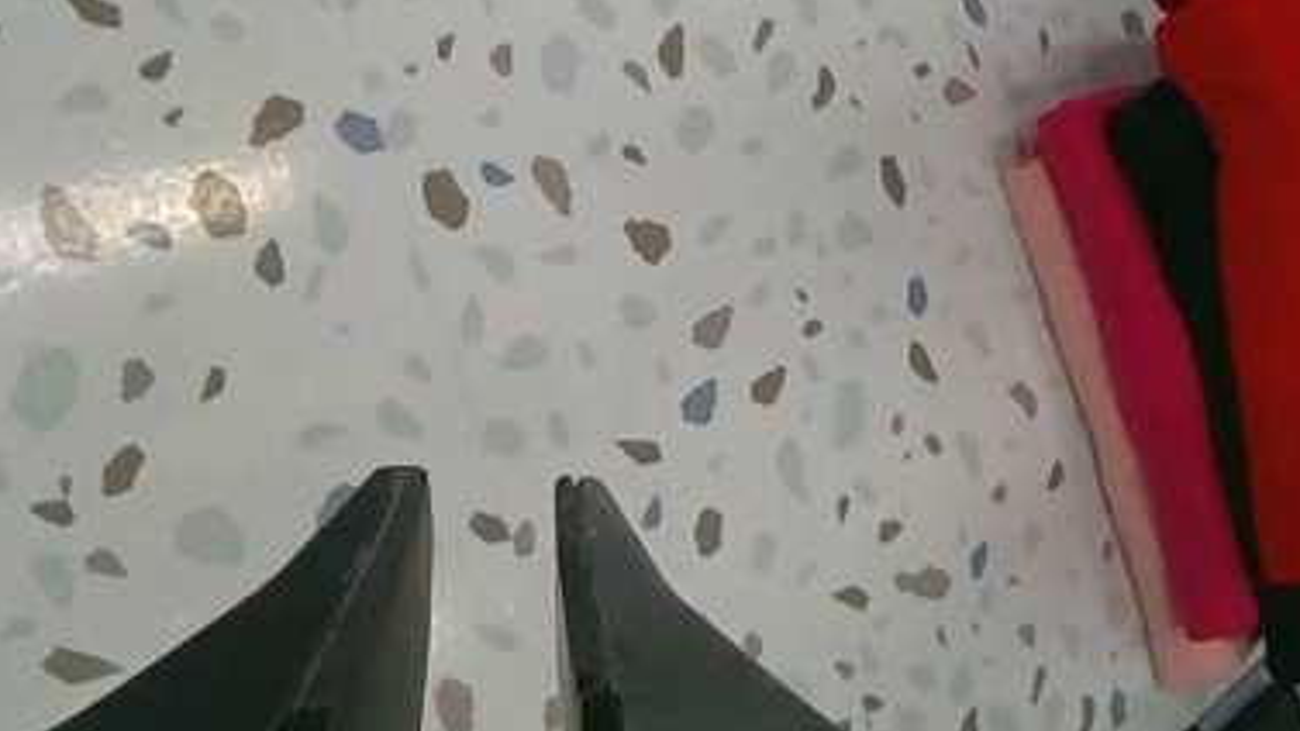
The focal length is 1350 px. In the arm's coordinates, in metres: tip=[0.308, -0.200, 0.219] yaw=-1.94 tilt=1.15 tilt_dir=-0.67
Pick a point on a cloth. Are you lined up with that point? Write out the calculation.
Cloth: pixel (1143, 332)
Going straight down, the gripper lands at: (34, 539)
Error right in the picture ≈ 0.403 m
Error up in the picture ≈ 0.085 m
Picture right, in the arm's axes = (cos(yaw), sin(yaw)) = (cos(-1.94), sin(-1.94)) = (-0.361, -0.933)
Picture up, in the arm's axes = (-sin(yaw), cos(yaw)) = (0.933, -0.361)
Move = error right × picture right + error up × picture up = 0.403 × (-0.361, -0.933) + 0.085 × (0.933, -0.361) = (-0.066, -0.407) m
Goal = tip + move = (0.308, -0.200) + (-0.066, -0.407) = (0.242, -0.607) m
Length of the move = √((-0.066)² + (-0.407)²) = 0.412 m
Lined up (within 0.02 m)? 0.412 ≥ 0.02, so no
